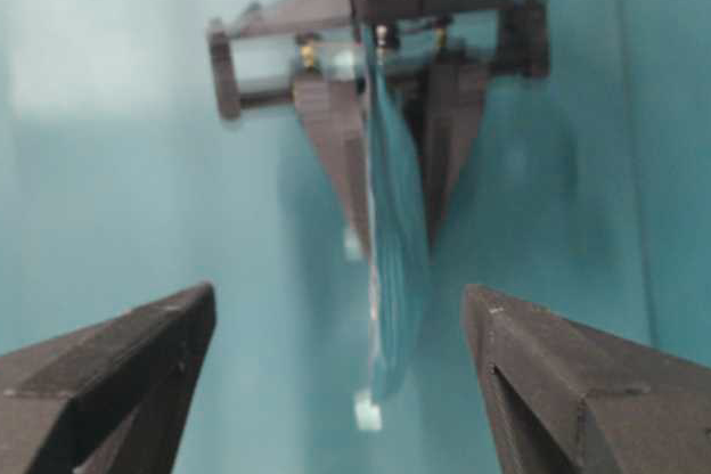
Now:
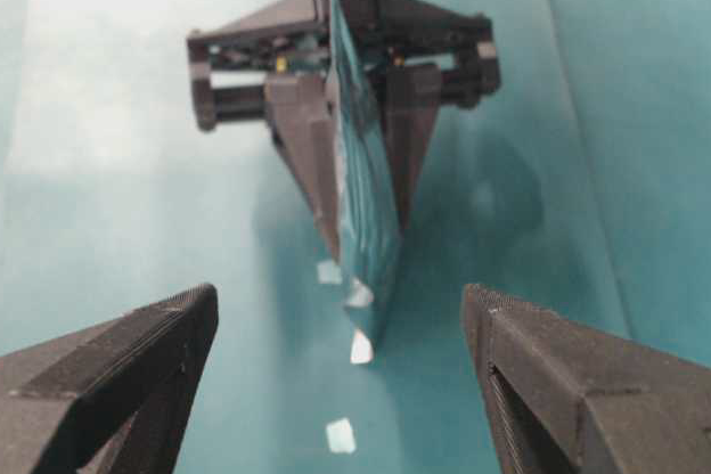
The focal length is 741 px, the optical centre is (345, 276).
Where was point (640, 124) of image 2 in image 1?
[694, 83]
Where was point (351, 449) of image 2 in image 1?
[378, 429]
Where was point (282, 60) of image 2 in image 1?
[312, 53]
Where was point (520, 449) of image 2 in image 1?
on the gripper
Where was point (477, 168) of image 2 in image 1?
[514, 132]
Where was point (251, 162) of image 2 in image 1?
[273, 119]
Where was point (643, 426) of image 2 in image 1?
on the gripper
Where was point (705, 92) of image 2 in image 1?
out of view
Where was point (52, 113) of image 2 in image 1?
[55, 53]
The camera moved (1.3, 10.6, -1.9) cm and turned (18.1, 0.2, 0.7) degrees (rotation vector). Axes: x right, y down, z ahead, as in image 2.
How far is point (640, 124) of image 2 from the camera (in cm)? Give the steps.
Match in image 1: (694, 83)
Lens distortion: small
Corrected for the turn = (694, 83) rotated by (-18.1, -0.2, -0.7) degrees = (679, 317)
Shift in y = 317 - 124 = 193 px
Pixels from centre = 317 - 276 = 41 px
Depth = (focal length * move down - pixels from centre * move ahead) / shift = (741 * 10.6 - 41 * (-1.9)) / 193 = (7854.6 - (-77.9)) / 193 = 7932.5 / 193 = 41.1 cm
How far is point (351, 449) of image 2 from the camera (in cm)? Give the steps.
Match in image 1: (378, 429)
Lens distortion: small
Corrected for the turn = (378, 429) rotated by (-18.1, -0.2, -0.7) degrees = (383, 699)
Shift in y = 699 - 449 = 250 px
Pixels from centre = 699 - 276 = 423 px
Depth = (focal length * move down - pixels from centre * move ahead) / shift = (741 * 10.6 - 423 * (-1.9)) / 250 = (7854.6 - (-803.7)) / 250 = 8658.3 / 250 = 34.6 cm
